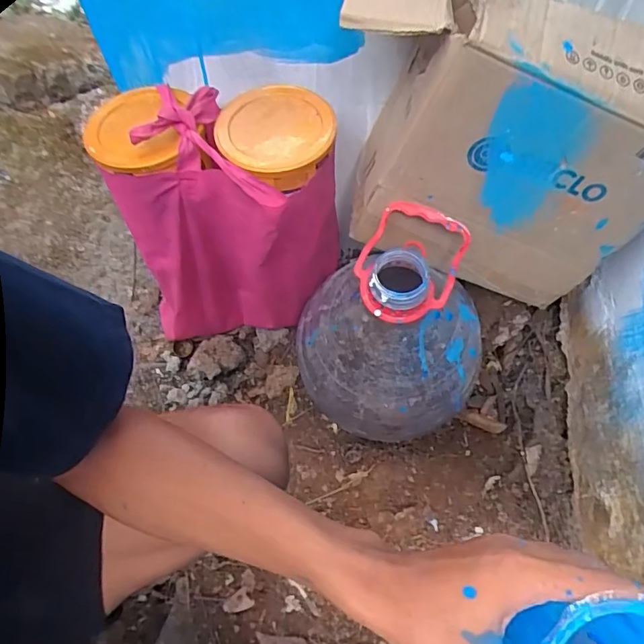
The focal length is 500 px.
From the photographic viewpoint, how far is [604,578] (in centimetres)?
25.3

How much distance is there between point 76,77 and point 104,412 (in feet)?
3.729

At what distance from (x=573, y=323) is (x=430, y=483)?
0.999ft

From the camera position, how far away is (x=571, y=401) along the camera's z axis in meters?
0.674

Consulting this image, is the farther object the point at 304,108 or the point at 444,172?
the point at 304,108

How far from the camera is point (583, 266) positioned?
56.4 cm

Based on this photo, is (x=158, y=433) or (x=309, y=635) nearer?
(x=158, y=433)

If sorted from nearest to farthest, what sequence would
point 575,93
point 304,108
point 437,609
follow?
1. point 437,609
2. point 575,93
3. point 304,108

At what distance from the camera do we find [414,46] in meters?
0.548

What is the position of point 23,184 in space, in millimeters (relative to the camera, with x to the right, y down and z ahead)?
(-568, -261, 948)

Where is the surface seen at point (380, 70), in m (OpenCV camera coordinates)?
(0.070, -0.302, 0.598)

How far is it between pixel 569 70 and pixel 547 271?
0.230 m

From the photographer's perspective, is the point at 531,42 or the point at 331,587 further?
the point at 531,42

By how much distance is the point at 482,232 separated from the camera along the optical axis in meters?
0.548

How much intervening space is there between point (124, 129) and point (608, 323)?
0.617 metres

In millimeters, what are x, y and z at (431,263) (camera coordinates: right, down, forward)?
(131, -71, 599)

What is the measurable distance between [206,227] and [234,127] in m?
0.122

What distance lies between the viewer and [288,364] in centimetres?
76.1

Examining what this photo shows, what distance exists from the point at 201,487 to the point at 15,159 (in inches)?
37.47

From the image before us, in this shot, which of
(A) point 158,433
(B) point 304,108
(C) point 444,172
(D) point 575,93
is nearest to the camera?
(A) point 158,433

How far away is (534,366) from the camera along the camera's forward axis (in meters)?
0.781

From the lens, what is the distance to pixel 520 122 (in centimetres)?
44.2

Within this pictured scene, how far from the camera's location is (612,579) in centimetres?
25.2
